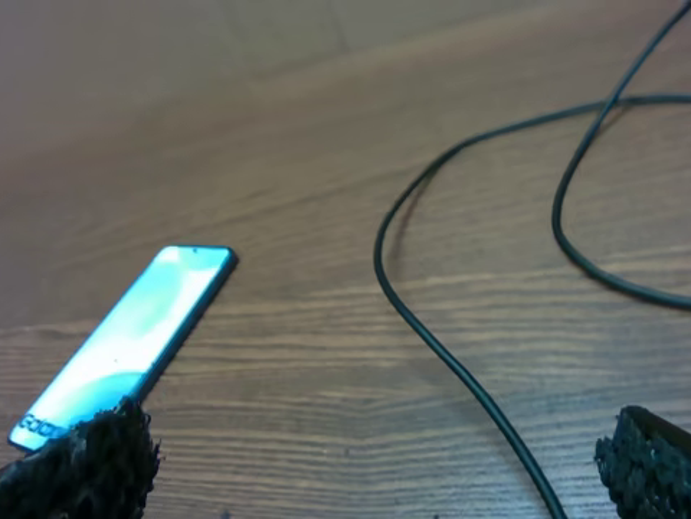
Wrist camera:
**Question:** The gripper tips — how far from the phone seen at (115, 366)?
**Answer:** 0.254 m

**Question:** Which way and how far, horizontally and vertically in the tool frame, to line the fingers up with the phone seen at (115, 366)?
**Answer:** left 0.168 m and down 0.107 m

